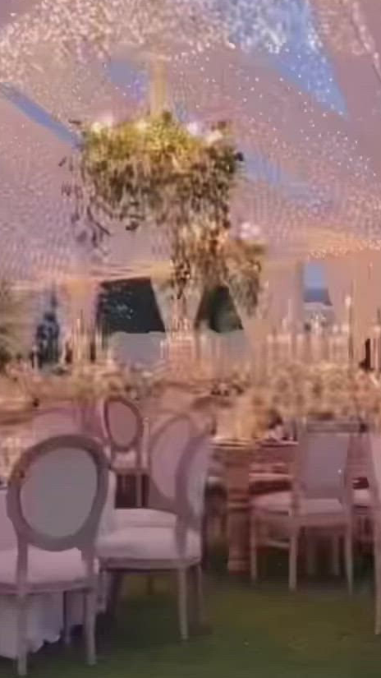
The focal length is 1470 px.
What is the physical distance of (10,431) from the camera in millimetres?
8526

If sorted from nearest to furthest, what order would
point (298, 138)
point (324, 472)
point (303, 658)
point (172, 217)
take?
point (303, 658)
point (324, 472)
point (172, 217)
point (298, 138)

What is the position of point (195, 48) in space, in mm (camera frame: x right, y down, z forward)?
(27, -1826, 9230)

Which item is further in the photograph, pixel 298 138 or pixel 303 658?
pixel 298 138

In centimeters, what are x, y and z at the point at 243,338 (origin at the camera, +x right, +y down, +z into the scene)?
(61, -1, 1690)

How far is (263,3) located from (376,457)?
92.3 inches

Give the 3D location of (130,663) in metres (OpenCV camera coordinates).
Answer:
(-0.26, 1.42, 6.53)

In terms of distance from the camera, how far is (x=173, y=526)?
24.6ft

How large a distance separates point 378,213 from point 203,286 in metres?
3.98

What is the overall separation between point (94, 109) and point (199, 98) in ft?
3.08

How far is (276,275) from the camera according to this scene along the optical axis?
19.1 metres

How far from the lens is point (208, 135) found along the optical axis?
971cm

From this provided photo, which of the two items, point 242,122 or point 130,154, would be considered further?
point 242,122

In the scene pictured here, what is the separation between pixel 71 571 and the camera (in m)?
6.52

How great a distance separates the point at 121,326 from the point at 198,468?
55.7 feet

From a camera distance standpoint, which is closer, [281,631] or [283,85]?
[281,631]

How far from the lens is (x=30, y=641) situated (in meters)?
6.70

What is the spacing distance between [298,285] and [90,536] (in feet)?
43.2

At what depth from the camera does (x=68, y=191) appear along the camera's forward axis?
11.7 metres

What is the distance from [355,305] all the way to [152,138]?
10.3 metres

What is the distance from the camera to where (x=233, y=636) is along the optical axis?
7008mm

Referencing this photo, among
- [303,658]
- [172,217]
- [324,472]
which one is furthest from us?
[172,217]

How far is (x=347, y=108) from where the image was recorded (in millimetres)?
4795
